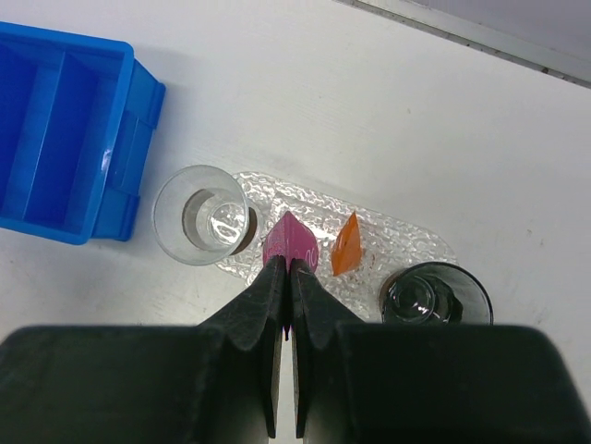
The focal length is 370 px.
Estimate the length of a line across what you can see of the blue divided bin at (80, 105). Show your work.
Actual span ≈ 19.7 cm
Opposite edges: (52, 238), (86, 36)
Span in the image = √((86 - 52)² + (238 - 36)²) = 205 px
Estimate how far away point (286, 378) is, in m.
0.39
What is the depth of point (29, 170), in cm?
43.2
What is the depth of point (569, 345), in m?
0.37
